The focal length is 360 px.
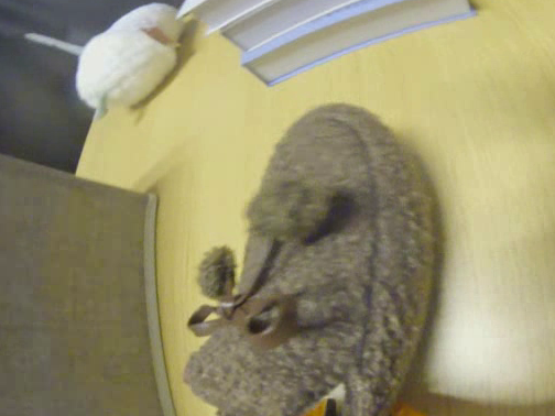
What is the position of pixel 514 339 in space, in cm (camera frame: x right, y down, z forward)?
(9.7, 6.0, 11.6)

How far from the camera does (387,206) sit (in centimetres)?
12.6

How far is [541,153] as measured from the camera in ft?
0.446

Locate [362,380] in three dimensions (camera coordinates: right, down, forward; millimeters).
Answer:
(26, 64, 103)

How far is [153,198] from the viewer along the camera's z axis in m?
0.303

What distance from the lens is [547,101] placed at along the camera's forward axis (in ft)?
0.464

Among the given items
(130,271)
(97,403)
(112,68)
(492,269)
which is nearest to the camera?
(492,269)

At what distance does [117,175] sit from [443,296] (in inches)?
14.12

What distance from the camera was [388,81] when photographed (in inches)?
8.00

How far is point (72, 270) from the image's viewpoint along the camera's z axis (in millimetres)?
224

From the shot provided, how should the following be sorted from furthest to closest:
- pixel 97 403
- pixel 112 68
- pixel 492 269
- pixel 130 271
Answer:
pixel 112 68 > pixel 130 271 > pixel 97 403 > pixel 492 269

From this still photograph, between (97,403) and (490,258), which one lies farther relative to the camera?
(97,403)

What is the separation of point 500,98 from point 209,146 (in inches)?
8.16

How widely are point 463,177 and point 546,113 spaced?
62 mm

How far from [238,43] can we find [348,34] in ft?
0.244

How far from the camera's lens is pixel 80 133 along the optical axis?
2.224 ft

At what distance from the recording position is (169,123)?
1.118ft

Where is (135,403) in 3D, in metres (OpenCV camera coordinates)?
(-0.113, 0.151, 0.213)

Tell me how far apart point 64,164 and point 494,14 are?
74.3 centimetres

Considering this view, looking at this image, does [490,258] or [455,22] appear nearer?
[490,258]

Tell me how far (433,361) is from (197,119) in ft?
0.920

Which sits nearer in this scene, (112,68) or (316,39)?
(316,39)

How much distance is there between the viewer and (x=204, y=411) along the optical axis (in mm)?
201
